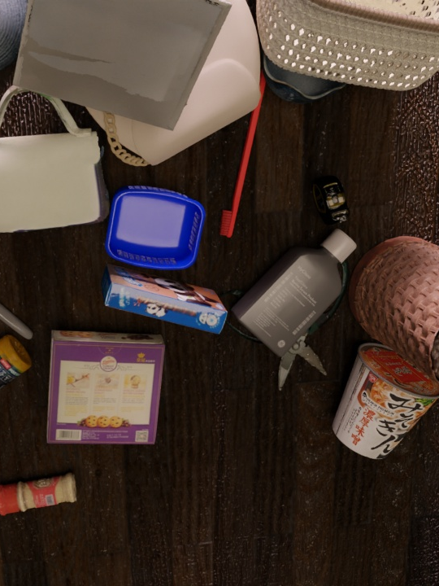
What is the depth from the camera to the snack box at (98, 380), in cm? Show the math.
Edges: (49, 387), (161, 387)
Physical span parallel to the image plane ≈ 14.6 cm
Apparent span = 161 − 49 = 112 px
Focal length ≈ 750 px
Depth = focal length × physical span / apparent span = 750 × 14.6 / 112 = 97.8 cm
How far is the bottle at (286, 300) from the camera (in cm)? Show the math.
Edges: (252, 334), (350, 237)
Physical span parallel to the image plane ≈ 17.9 cm
Apparent span = √((350 − 252)² + (334 − 237)²) = 138 px
Depth = focal length × physical span / apparent span = 750 × 17.9 / 138 = 97.3 cm
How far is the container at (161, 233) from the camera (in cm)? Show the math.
Edges: (107, 228), (202, 228)
Physical span parallel to the image plane ≈ 11.9 cm
Apparent span = 202 − 107 = 95 px
Depth = focal length × physical span / apparent span = 750 × 11.9 / 95 = 93.9 cm
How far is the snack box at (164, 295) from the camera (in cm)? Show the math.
Edges: (103, 284), (227, 315)
Physical span parallel to the image plane ≈ 16.2 cm
Apparent span = √((227 − 103)² + (315 − 284)²) = 128 px
Depth = focal length × physical span / apparent span = 750 × 16.2 / 128 = 94.9 cm
